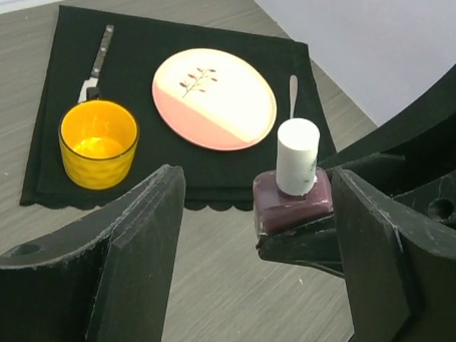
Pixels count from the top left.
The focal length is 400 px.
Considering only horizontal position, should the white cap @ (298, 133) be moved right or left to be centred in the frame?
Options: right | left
left
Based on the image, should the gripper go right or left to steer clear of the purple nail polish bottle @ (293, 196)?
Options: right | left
left
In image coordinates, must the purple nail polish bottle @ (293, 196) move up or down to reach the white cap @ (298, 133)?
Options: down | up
up
